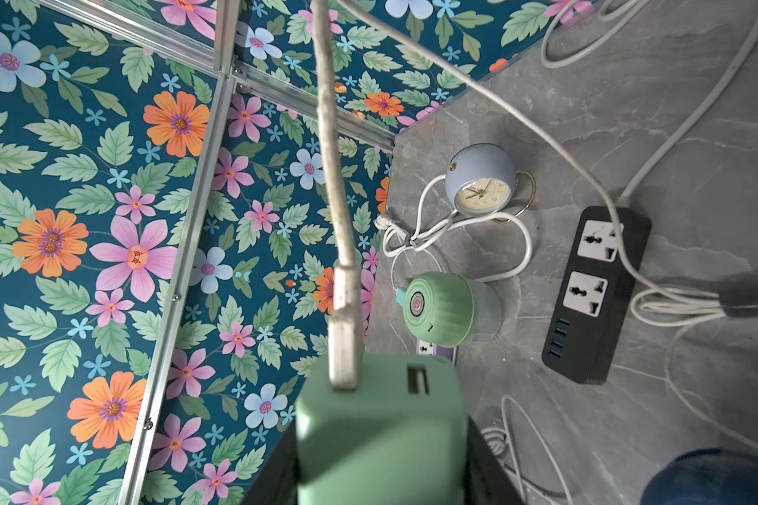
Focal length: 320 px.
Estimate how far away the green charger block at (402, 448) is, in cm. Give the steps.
True size ≈ 3.8 cm
Edge pixels: (297, 448), (466, 448)
Size in the image = 466 - 297 = 169 px
Depth = focal length · true size / size in the image = 320 · 3.8 / 169 = 7.2 cm
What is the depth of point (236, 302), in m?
0.668
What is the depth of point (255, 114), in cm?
68.3
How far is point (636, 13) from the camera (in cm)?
34.0
